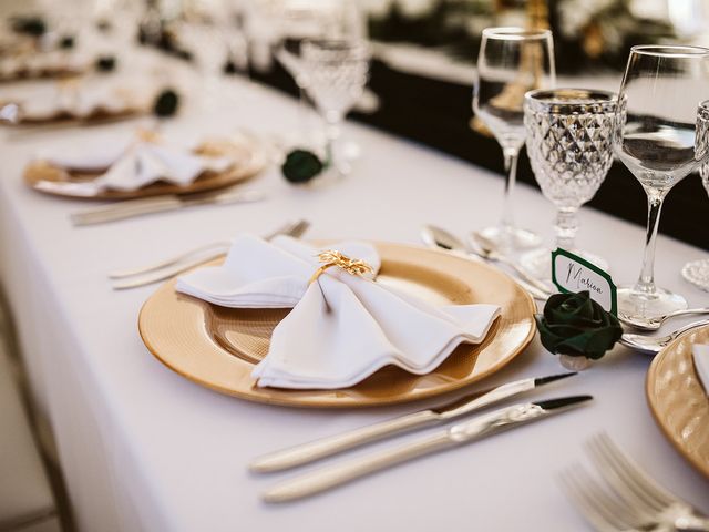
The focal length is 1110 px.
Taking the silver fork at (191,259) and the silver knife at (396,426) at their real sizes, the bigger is the silver knife.
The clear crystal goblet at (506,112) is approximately 7.9 centimeters in width.
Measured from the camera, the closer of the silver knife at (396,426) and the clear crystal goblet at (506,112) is the silver knife.
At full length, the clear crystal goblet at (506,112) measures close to 21.8 centimeters.
